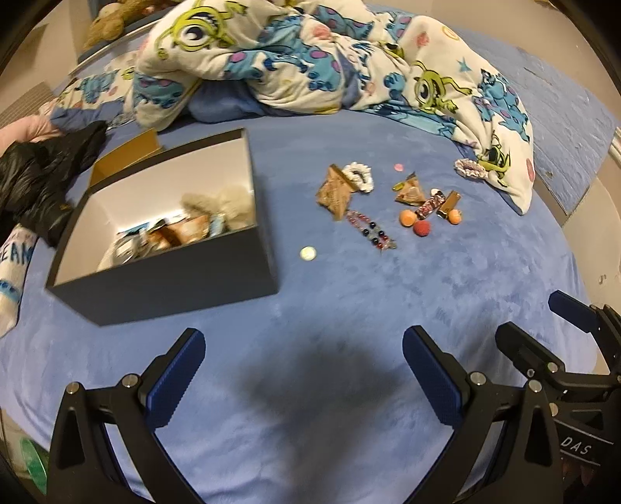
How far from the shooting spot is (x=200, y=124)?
1.950ft

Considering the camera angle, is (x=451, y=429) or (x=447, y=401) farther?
(x=451, y=429)

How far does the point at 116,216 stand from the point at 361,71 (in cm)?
68.2

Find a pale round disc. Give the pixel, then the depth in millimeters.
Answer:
(307, 254), 307 millimeters

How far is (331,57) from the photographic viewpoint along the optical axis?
0.454 metres

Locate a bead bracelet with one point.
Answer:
(371, 231)

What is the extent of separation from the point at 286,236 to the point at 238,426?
251mm

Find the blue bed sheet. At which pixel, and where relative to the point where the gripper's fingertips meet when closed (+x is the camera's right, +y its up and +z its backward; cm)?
[349,310], offset (5.3, -2.5, -13.8)

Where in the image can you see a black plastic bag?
(43,175)

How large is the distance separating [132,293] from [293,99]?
1.840ft

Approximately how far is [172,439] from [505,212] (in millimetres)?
647

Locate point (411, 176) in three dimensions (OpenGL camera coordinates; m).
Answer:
(0.170, 0.132, -0.339)

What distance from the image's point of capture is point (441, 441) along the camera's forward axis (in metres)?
0.173

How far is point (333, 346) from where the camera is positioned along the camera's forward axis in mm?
247

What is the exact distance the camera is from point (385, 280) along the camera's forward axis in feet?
0.943

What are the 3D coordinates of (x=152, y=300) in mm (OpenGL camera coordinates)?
(-177, -48, -235)

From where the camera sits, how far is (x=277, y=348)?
24.9 cm

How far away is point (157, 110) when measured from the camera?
493 millimetres

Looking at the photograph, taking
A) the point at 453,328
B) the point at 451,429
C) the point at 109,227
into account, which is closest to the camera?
the point at 451,429

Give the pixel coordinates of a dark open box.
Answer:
(167, 248)

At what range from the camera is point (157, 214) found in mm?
365

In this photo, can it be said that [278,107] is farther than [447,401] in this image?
Yes

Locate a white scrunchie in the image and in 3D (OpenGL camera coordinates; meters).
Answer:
(359, 176), at (0.096, 0.145, -0.394)
